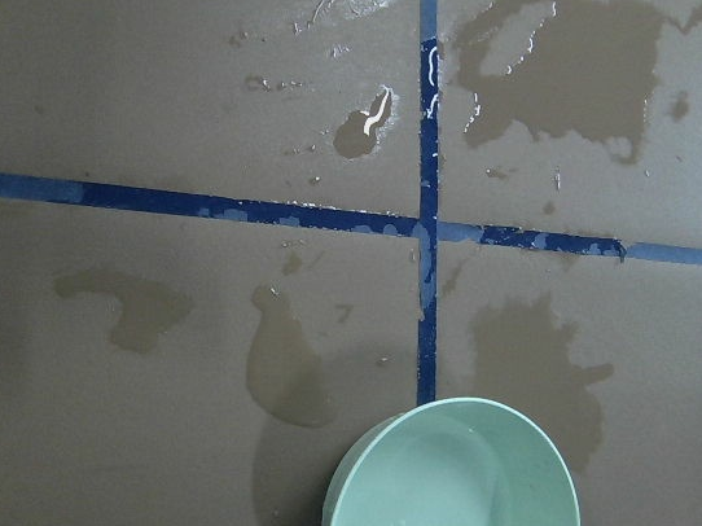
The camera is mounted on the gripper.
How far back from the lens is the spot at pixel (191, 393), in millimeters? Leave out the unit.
259
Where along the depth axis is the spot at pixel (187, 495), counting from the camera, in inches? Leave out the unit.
10.0
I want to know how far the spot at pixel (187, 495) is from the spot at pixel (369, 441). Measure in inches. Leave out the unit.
3.2
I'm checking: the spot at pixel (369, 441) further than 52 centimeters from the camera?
no
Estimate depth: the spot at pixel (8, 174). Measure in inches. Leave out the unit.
9.7
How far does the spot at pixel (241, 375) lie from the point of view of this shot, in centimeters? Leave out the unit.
26.7
